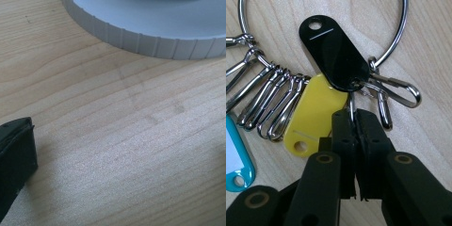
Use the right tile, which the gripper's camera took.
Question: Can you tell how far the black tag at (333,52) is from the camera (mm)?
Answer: Roughly 102 mm

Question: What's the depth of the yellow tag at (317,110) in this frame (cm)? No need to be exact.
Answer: Roughly 11 cm

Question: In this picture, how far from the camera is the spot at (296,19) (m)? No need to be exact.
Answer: Roughly 0.11 m

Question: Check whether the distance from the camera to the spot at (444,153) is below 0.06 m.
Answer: No

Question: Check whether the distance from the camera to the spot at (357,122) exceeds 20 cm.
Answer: No

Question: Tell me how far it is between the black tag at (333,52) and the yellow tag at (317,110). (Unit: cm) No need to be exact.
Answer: Roughly 3 cm

